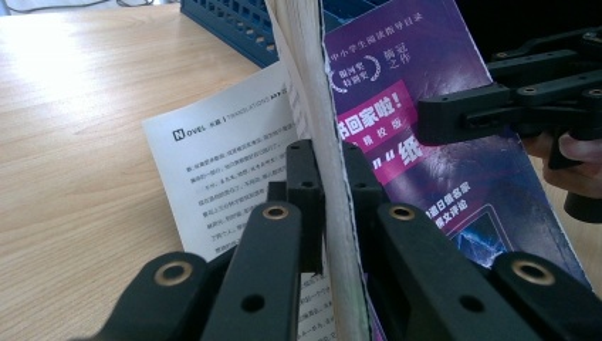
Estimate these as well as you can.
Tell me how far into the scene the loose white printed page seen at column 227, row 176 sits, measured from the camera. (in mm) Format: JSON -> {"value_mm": 173}
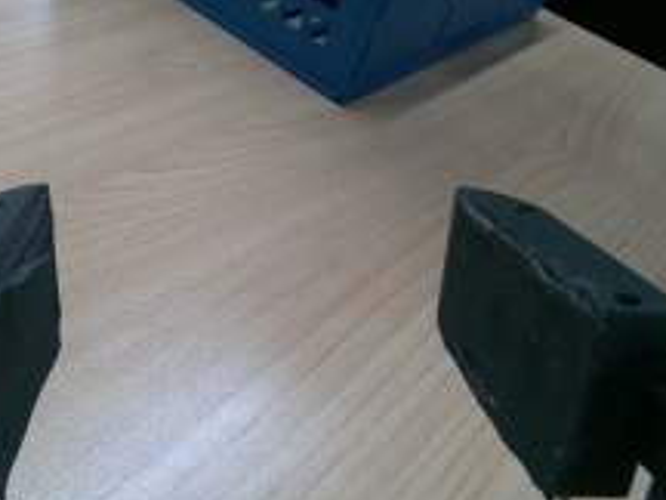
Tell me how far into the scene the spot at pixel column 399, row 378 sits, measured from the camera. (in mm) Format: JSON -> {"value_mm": 241}
